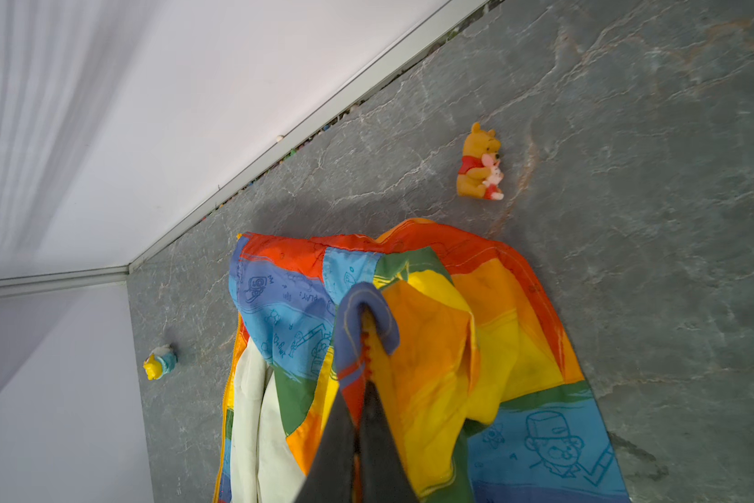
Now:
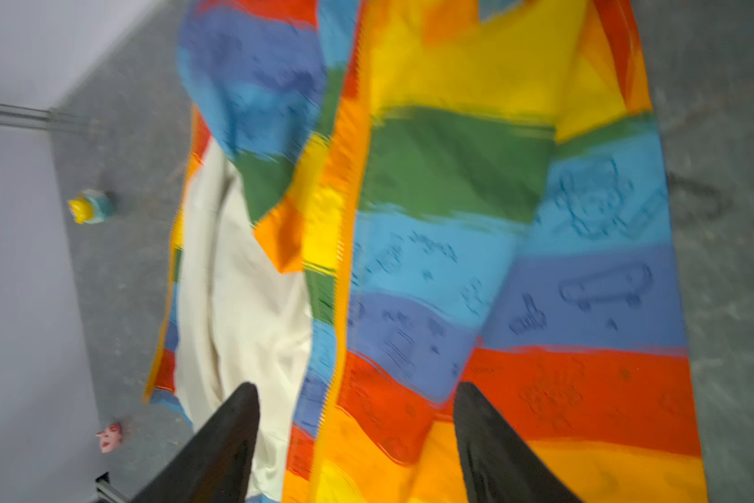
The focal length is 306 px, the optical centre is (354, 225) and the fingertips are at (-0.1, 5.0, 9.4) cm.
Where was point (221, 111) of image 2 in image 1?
[260, 327]
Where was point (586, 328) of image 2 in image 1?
out of view
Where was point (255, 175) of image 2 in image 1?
[285, 390]
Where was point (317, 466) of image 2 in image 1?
out of view
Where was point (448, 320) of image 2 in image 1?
out of view
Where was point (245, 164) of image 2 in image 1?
[278, 377]
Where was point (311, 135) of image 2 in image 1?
[326, 357]
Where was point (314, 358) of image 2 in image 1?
out of view
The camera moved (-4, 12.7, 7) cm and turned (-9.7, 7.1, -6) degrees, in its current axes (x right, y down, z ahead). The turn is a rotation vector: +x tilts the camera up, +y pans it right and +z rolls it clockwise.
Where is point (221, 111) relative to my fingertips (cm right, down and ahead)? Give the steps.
Match in image 1: (260, 327)
Lens distortion: small, but non-square pixels can throw off triangulation
Depth by eye ≈ 26.2 cm
Right of the camera ≈ -11.4 cm
Down from the camera ≈ -9.2 cm
Offset = (right, down, depth) − fingertips = (-11.4, -9.2, 26.2) − (-0.1, 5.0, 9.4) = (-11.3, -14.2, 16.8) cm
Is that point where the fingertips would close? no
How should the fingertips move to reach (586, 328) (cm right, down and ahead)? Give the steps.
Match in image 1: out of view, so can't triangulate
Depth by eye ≈ 18.1 cm
Right of the camera ≈ 13.7 cm
Down from the camera ≈ 5.7 cm
Offset = (right, down, depth) − fingertips = (13.7, 5.7, 18.1) − (-0.1, 5.0, 9.4) = (13.8, 0.7, 8.7) cm
Is that point where the fingertips would close? no
